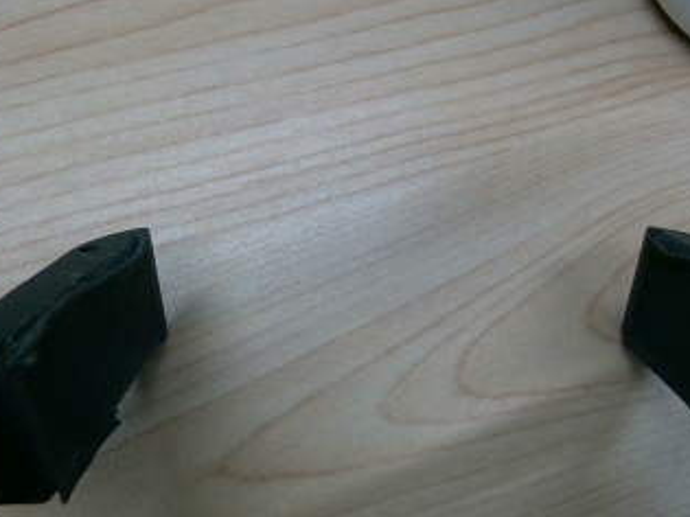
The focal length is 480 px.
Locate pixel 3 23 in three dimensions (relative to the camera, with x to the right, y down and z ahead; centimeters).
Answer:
(-9.2, -6.4, 13.1)

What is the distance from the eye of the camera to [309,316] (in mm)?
99

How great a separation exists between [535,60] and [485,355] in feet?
0.265

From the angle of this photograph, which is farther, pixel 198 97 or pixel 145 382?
pixel 198 97

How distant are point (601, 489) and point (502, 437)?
0.020m

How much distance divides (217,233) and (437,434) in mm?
63

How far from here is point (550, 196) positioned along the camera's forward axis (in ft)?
0.358

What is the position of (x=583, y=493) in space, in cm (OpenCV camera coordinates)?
(4.4, 4.4, 8.6)

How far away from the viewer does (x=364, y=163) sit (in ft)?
0.371

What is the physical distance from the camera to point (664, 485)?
0.086 meters

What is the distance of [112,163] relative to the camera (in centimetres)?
11.4

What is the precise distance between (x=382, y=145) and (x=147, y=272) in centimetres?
6.2

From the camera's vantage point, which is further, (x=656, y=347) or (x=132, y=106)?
(x=132, y=106)

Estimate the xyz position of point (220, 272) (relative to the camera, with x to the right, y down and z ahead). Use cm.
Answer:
(-2.7, 0.3, 10.3)

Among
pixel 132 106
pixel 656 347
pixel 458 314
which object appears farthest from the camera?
pixel 132 106

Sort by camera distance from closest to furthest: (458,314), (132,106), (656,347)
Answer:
(656,347)
(458,314)
(132,106)

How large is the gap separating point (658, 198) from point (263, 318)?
0.310 feet

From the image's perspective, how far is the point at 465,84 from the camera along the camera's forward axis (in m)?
0.121

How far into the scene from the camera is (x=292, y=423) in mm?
92

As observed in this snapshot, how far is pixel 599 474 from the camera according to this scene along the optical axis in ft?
0.287

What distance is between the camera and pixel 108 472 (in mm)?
89

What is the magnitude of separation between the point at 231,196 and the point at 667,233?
87 mm
